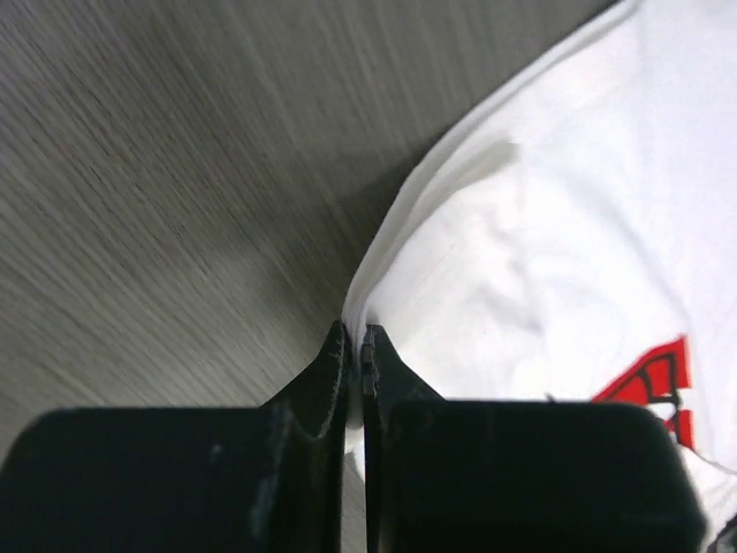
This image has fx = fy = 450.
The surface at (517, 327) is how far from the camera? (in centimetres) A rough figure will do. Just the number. 24
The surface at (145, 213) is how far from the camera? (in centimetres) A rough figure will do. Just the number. 15
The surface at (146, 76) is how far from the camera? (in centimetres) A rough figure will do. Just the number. 13
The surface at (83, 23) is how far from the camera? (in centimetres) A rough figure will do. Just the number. 12
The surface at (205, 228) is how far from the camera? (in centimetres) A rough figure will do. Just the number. 16
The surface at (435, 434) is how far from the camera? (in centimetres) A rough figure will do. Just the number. 3
